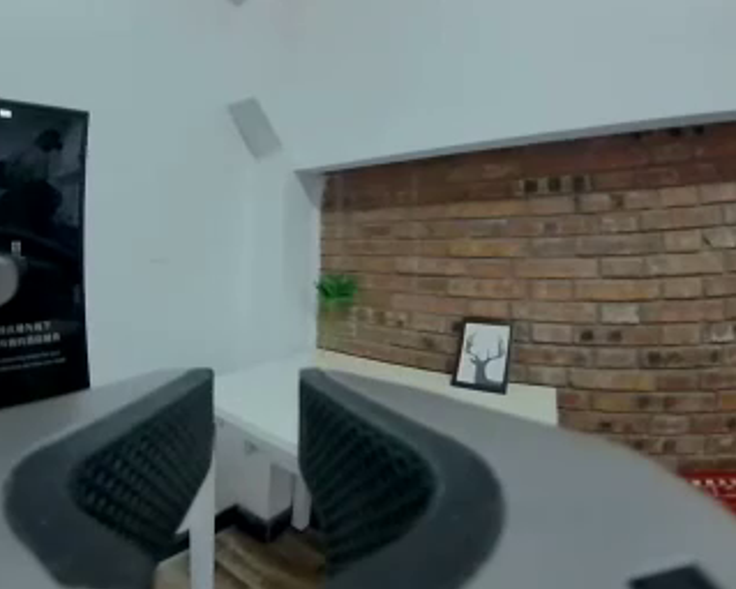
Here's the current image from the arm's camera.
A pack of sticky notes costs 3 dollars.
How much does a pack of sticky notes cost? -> A pack of sticky notes costs 3 dollars.
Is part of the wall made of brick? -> Yes, it is.
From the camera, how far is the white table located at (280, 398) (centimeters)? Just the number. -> 87.2
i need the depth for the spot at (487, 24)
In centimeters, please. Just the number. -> 84.1
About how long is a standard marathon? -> A standard marathon is about 42.2 kilometers long.
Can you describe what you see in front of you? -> Past my two dark gripper fingers there is a room with white walls, a brick wall, a pale table, a framed antler picture, a green plant and a black poster.
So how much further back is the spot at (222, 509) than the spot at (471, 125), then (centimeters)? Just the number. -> 28.8
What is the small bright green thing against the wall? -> A plant
